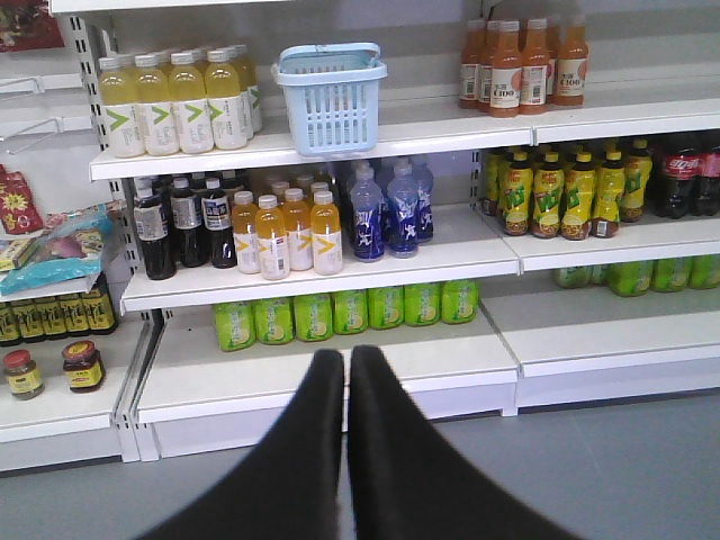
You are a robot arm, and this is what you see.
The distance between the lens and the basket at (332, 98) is 3.2 ft.
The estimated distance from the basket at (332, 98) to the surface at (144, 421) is 2.7 ft.
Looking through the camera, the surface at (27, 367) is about 4.2 ft away.
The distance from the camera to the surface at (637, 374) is 4.5 ft.
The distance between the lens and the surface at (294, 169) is 4.5 ft.
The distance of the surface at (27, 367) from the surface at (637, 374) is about 4.7 ft.
